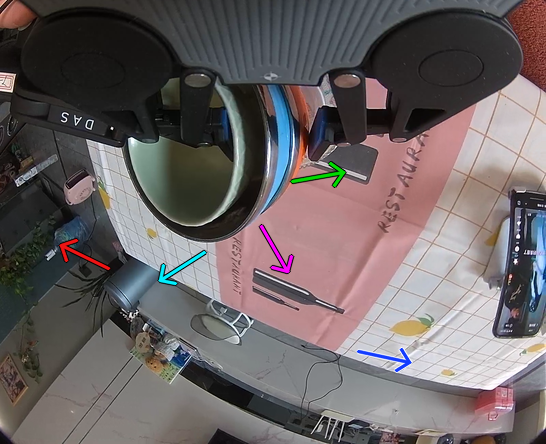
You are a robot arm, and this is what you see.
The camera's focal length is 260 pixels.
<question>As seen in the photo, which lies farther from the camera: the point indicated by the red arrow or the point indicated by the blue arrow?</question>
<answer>point indicated by the red arrow</answer>
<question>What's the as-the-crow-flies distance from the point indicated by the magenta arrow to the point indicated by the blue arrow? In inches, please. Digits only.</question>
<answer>13.2</answer>
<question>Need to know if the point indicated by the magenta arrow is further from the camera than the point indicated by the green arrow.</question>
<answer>Yes.</answer>
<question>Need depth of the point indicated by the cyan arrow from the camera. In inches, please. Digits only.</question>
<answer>63.3</answer>
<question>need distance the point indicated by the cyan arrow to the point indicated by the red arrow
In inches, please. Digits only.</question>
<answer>47.9</answer>
